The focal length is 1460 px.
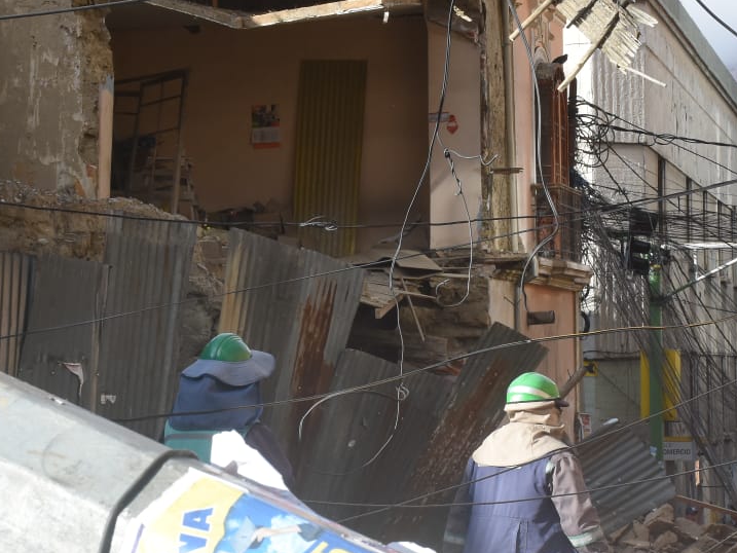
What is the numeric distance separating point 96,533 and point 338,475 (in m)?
8.86

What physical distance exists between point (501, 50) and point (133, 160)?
426cm

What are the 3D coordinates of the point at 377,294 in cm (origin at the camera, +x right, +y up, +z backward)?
(9, -17, -1352)

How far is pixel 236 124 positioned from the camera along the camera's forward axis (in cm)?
1702

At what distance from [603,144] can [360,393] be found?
13912 mm

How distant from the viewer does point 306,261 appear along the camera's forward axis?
11.1 metres

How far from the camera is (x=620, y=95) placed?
32868 mm

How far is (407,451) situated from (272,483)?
25.6ft

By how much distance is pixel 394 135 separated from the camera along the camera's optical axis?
1645cm

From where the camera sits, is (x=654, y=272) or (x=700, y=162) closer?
(x=654, y=272)

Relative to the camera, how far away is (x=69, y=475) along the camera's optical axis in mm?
2454

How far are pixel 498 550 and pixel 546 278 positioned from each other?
11.0 meters

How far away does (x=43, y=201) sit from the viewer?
1109cm

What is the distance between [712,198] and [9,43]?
17.2m

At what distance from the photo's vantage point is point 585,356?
97.5 ft

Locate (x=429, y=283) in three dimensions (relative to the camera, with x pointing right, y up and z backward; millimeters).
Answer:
(593, -64, -14272)

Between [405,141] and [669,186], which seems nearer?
[405,141]

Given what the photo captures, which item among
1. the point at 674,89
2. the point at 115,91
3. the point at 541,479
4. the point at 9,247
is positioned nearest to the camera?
the point at 541,479

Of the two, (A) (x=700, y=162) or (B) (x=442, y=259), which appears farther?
(A) (x=700, y=162)

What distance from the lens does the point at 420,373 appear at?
475 inches

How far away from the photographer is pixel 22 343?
373 inches

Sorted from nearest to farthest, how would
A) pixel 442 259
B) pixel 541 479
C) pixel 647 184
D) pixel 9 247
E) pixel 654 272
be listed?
pixel 541 479 → pixel 9 247 → pixel 442 259 → pixel 654 272 → pixel 647 184

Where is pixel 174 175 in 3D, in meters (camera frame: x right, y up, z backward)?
(-2.10, 1.10, -15.83)
